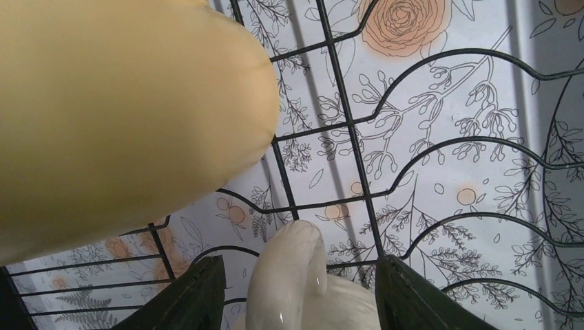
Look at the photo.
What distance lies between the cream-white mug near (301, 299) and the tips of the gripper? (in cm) About 0.8cm
